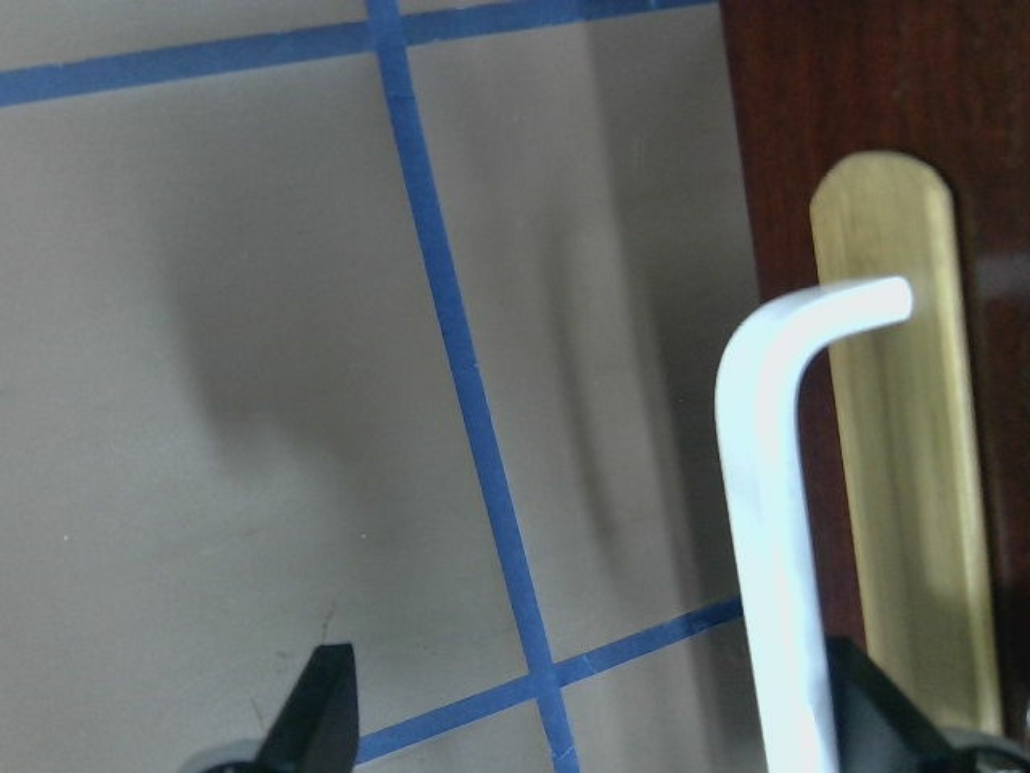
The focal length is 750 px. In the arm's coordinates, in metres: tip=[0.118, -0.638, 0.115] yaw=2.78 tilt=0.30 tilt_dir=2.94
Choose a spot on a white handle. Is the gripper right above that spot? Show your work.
White handle: pixel (770, 350)
Going straight down, the gripper lands at: (464, 529)
Offset right in the image ~ 0.027 m
Offset up in the image ~ 0.066 m
Image right, in the arm's axes = (cos(yaw), sin(yaw)) = (cos(2.78), sin(2.78)) = (-0.935, 0.354)
Image up, in the arm's axes = (-sin(yaw), cos(yaw)) = (-0.354, -0.935)
Move = offset right * image right + offset up * image up = 0.027 * (-0.935, 0.354) + 0.066 * (-0.354, -0.935) = (-0.049, -0.052) m
Target = tip + move = (0.118, -0.638) + (-0.049, -0.052) = (0.069, -0.690) m
Distance to move = sqrt((-0.049)**2 + (-0.052)**2) = 0.071 m
Lined up (within 0.02 m)? 0.071 >= 0.02, so no
